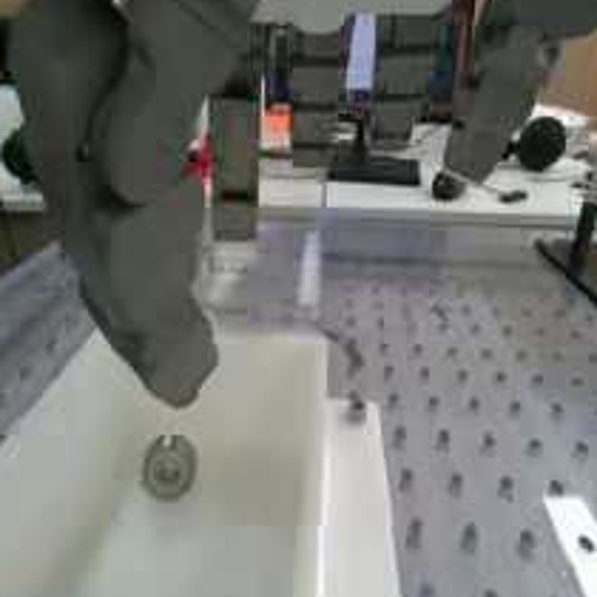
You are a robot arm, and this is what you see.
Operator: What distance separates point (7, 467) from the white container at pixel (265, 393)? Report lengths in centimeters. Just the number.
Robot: 9.6
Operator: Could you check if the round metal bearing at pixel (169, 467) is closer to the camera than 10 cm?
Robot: no
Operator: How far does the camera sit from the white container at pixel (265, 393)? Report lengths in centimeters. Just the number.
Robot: 17.6
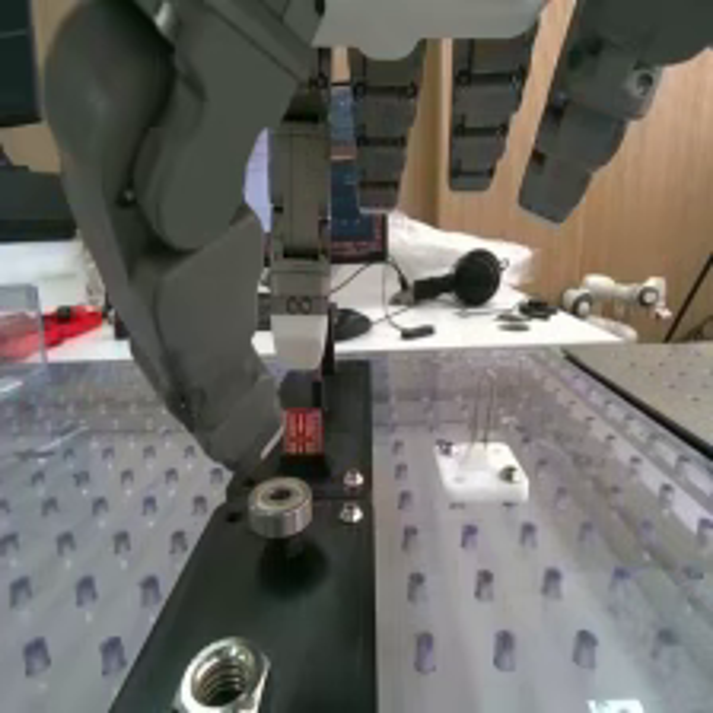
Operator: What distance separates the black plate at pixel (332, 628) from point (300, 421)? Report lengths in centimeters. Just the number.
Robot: 9.6
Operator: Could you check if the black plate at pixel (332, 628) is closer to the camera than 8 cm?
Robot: no
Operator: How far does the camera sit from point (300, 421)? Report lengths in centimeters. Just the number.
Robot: 21.7
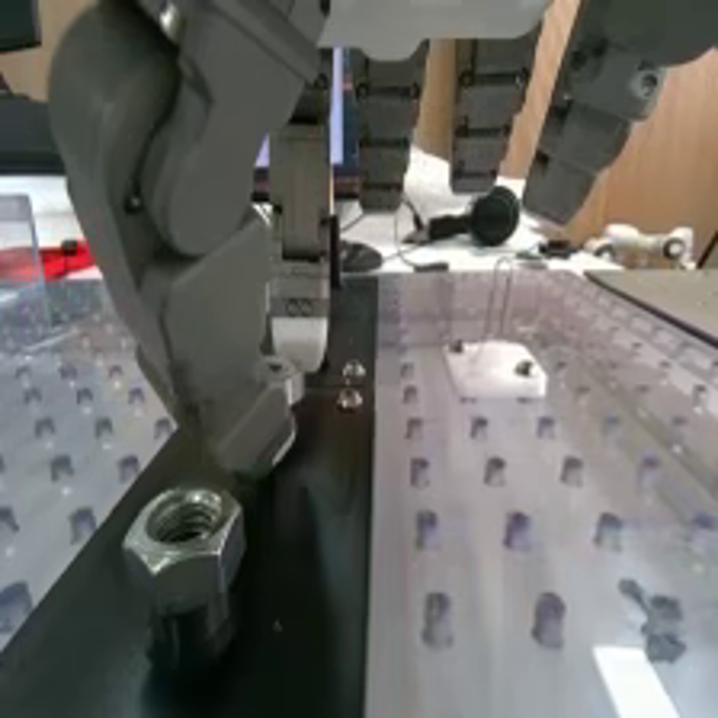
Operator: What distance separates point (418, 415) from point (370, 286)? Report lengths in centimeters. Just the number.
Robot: 16.5
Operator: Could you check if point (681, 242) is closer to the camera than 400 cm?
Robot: yes
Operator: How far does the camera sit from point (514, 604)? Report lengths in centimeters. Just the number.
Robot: 9.9
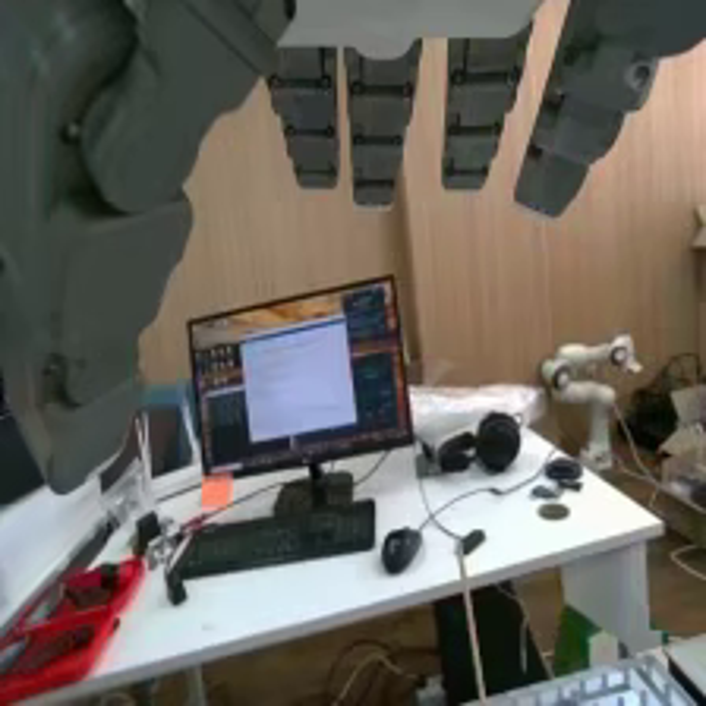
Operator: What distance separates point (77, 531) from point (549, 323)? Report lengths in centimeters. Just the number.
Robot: 247.9
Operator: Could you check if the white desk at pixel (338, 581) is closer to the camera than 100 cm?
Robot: yes
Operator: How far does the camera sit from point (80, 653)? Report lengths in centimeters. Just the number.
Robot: 73.2
